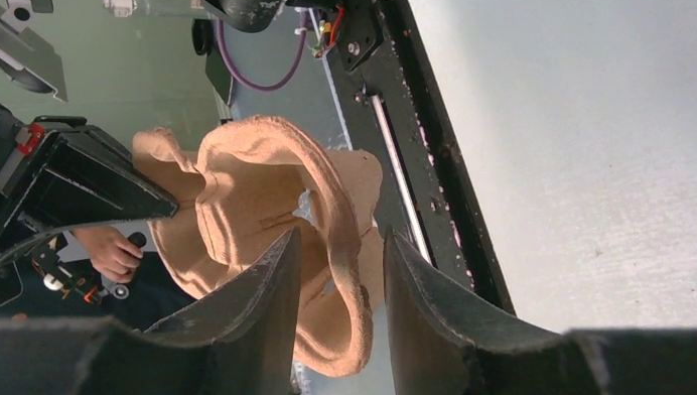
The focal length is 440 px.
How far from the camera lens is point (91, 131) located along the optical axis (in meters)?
0.285

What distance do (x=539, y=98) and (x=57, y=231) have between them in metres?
0.341

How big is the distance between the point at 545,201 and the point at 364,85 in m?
0.241

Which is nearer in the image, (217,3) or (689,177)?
(689,177)

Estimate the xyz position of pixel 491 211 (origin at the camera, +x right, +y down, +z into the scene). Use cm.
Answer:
(12.1, 1.1, 36.9)

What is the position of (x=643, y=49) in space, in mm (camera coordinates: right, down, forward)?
(173, -87, 251)

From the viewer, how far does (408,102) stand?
428mm

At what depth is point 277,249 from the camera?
0.393 ft

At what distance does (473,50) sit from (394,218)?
19.5cm

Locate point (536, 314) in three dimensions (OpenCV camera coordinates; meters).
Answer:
(0.149, 0.093, 0.347)

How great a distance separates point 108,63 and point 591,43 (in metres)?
1.694

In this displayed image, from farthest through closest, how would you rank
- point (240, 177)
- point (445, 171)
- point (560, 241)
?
point (445, 171)
point (560, 241)
point (240, 177)

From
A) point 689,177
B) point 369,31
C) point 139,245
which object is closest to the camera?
point 689,177

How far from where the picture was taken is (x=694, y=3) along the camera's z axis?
0.748ft

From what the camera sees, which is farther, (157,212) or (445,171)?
(445,171)

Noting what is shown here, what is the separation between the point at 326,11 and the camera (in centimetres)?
50.2

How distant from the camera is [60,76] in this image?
0.754 m

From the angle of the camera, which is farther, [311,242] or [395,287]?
[311,242]

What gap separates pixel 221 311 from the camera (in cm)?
8.0

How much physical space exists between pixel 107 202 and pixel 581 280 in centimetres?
32.8

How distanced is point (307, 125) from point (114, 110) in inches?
51.78

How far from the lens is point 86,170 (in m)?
0.269

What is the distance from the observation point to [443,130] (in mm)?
405
